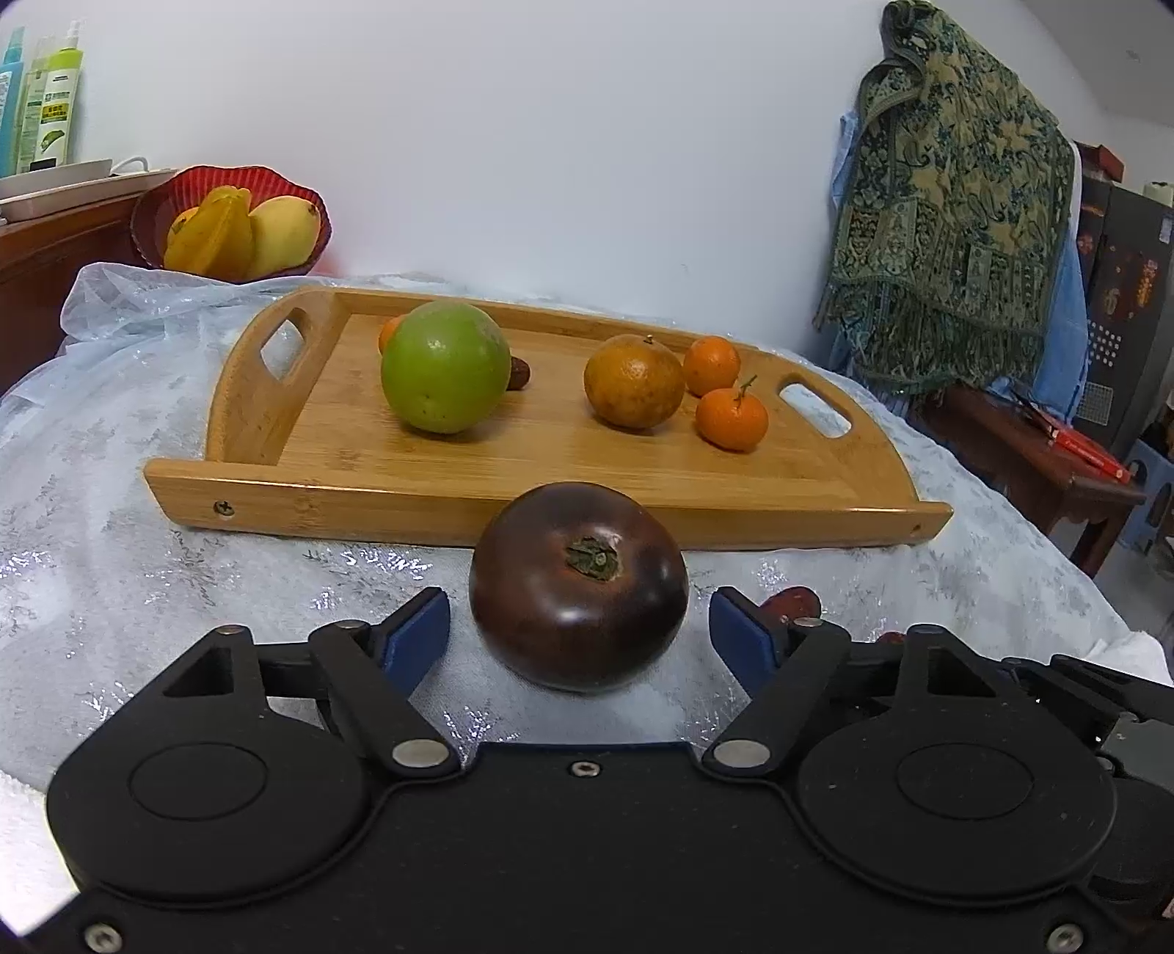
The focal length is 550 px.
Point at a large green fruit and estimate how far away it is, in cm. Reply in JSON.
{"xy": [446, 359], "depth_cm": 21.7}
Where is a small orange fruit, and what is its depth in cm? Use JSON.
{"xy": [731, 419], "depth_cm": 28.8}
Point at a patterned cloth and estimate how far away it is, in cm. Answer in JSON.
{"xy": [952, 230], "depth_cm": 66.6}
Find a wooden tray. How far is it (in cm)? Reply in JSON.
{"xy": [307, 452], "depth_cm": 21.0}
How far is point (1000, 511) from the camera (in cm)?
38.3
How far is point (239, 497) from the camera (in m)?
0.16
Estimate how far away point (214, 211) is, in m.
0.34
